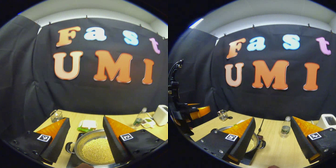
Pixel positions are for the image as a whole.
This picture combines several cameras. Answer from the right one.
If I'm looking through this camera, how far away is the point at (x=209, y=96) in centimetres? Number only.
89.4
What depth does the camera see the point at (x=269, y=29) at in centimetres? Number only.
64.6
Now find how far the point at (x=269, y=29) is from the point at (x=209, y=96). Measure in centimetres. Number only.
119.9
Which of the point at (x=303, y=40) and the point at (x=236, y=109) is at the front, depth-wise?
point at (x=303, y=40)
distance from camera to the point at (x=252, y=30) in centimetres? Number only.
71.4
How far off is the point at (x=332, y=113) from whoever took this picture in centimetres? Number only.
40.0
